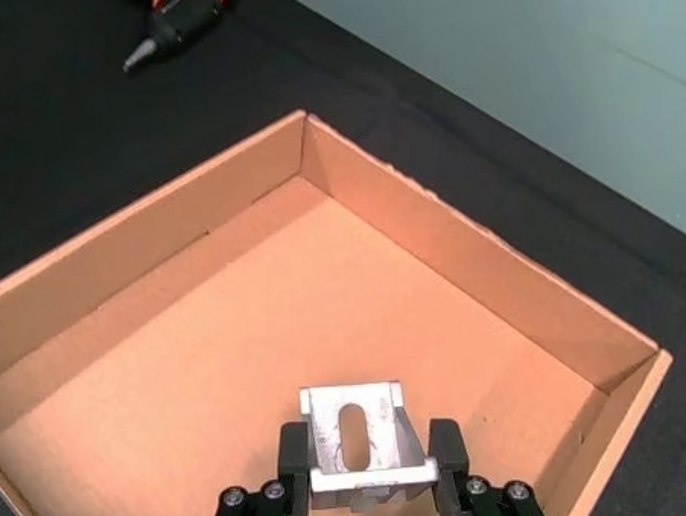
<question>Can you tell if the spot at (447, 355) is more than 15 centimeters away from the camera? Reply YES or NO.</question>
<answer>YES.</answer>
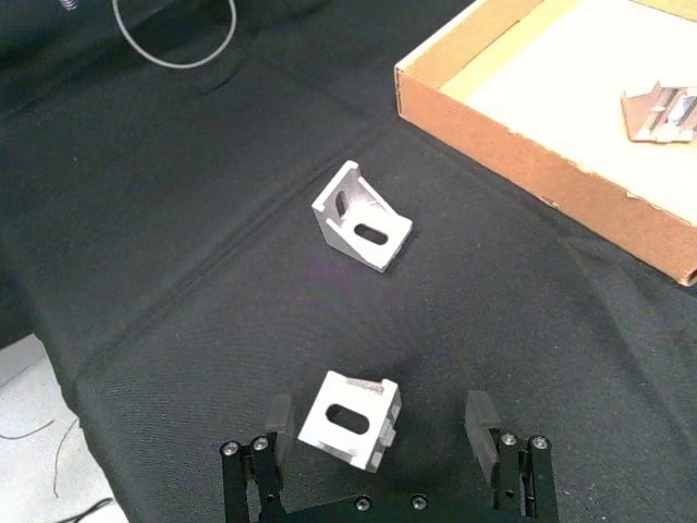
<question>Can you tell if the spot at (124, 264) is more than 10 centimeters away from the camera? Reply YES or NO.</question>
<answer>YES.</answer>
